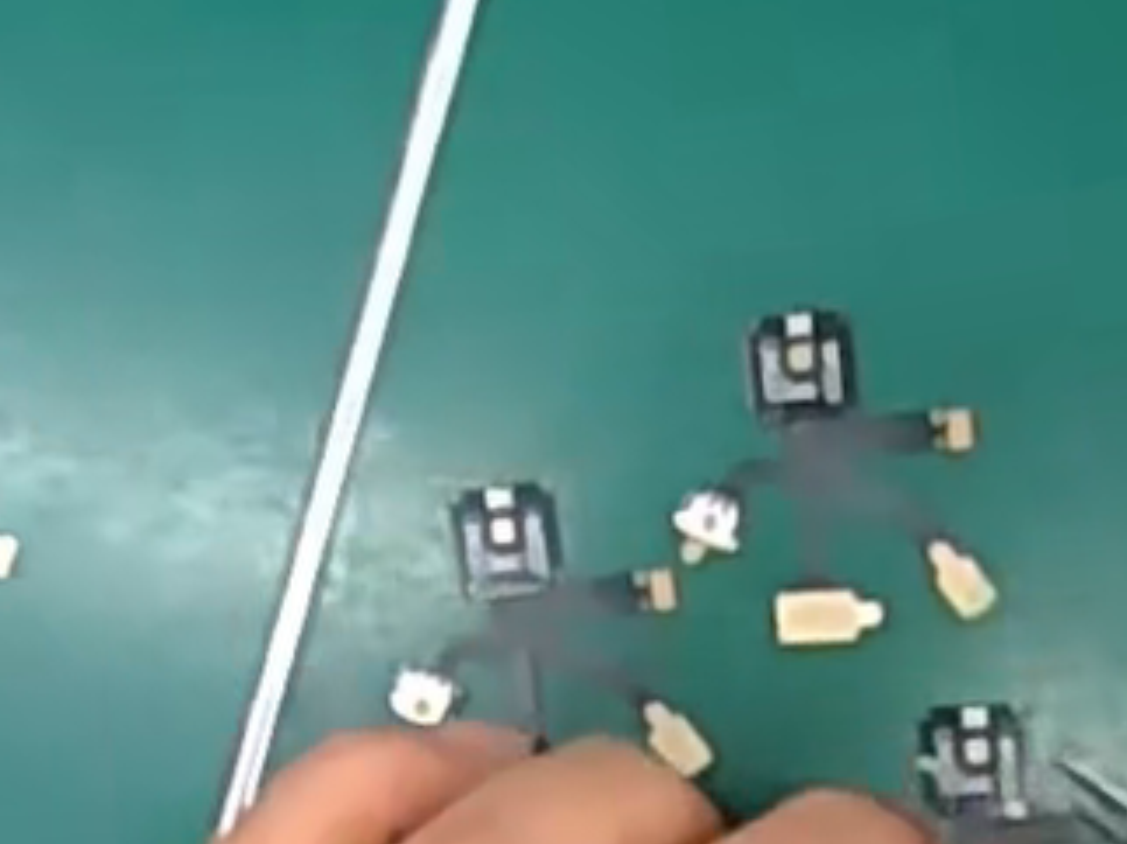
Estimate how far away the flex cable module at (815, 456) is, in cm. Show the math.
Edge pixels: (829, 309), (829, 647)
Physical span: about 3.6 cm
Span in pixels = 647 - 309 = 338 px
Focal length: about 2410 px
Distance = focal length * physical span / span in pixels = 2410 * 3.6 / 338 = 25.7 cm
